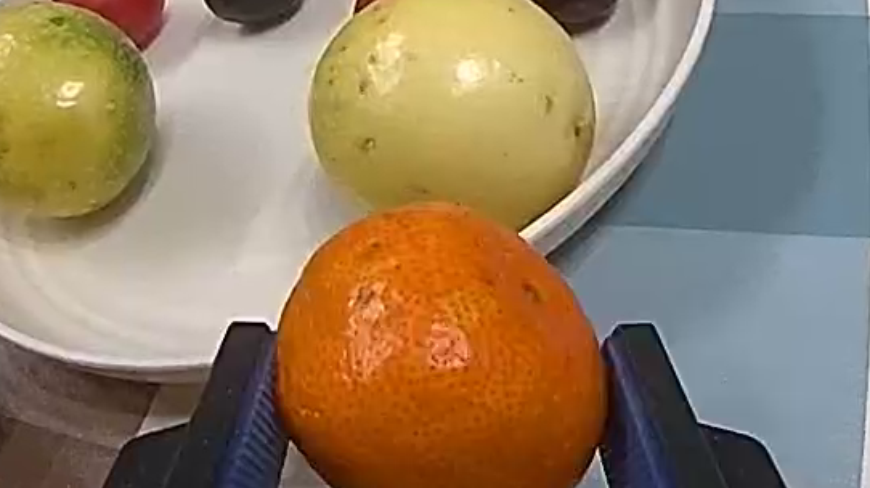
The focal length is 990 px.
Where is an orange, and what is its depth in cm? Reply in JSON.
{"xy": [442, 378], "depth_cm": 10.0}
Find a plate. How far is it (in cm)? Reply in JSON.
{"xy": [130, 291], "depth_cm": 20.3}
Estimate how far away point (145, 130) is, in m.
0.209
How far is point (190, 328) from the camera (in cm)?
19.2
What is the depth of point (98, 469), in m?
0.175
